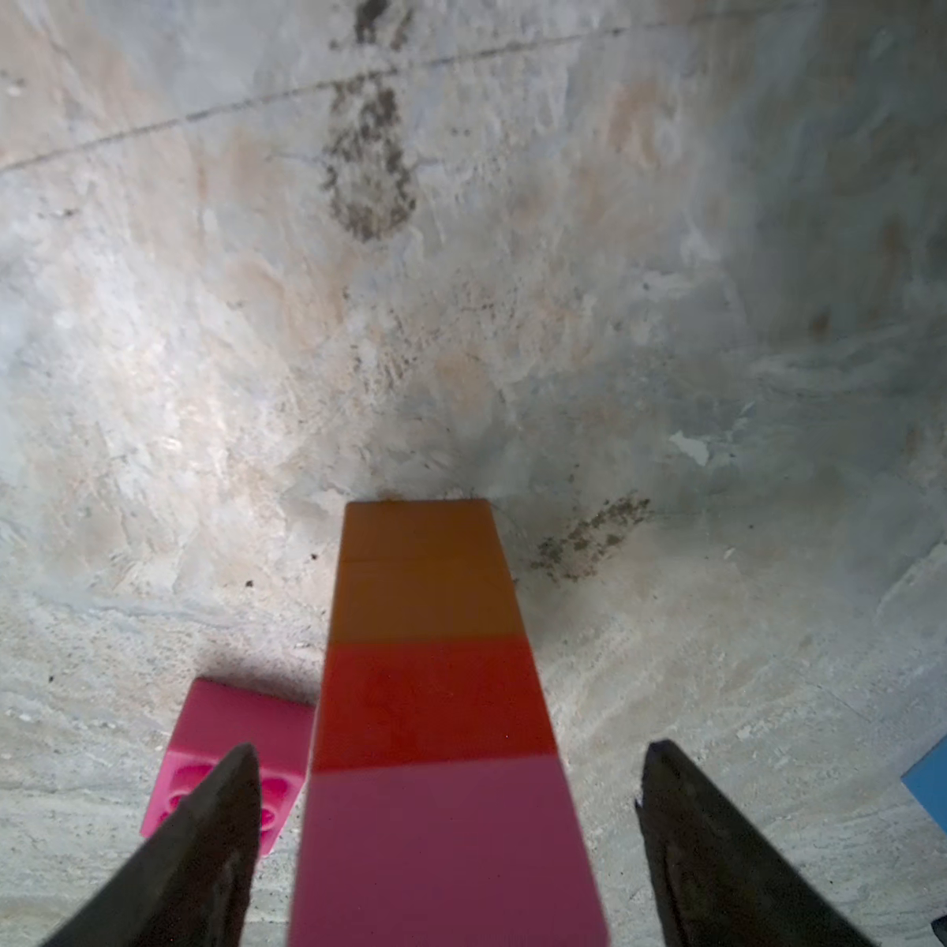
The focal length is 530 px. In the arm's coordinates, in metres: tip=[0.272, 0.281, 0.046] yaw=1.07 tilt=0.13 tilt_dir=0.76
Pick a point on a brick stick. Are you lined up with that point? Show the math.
Brick stick: at (425, 615)
Spot straight below the gripper: (426, 606)
Offset right in the image ≈ -0.002 m
Offset up in the image ≈ 0.027 m
Image right, in the arm's axes = (cos(yaw), sin(yaw)) = (cos(1.07), sin(1.07)) = (0.480, 0.877)
Image up, in the arm's axes = (-sin(yaw), cos(yaw)) = (-0.877, 0.480)
Move = offset right × image right + offset up × image up = -0.002 × (0.480, 0.877) + 0.027 × (-0.877, 0.480) = (-0.025, 0.011) m
Target = tip + move = (0.272, 0.281) + (-0.025, 0.011) = (0.247, 0.292) m
Distance to move = √((-0.025)² + 0.011²) = 0.027 m
Lined up (within 0.02 m)? 0.027 ≥ 0.02, so no
